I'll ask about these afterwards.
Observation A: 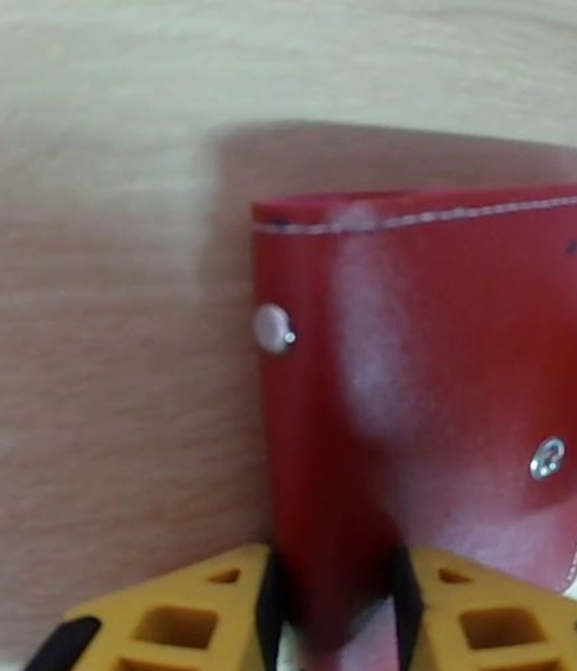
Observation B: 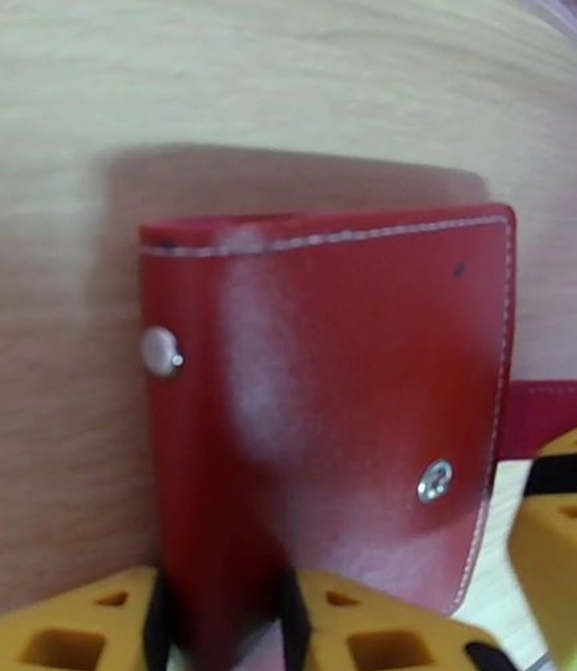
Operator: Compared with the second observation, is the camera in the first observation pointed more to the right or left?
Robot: left
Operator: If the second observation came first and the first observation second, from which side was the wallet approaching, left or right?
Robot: left
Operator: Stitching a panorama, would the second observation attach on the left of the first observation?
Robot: no
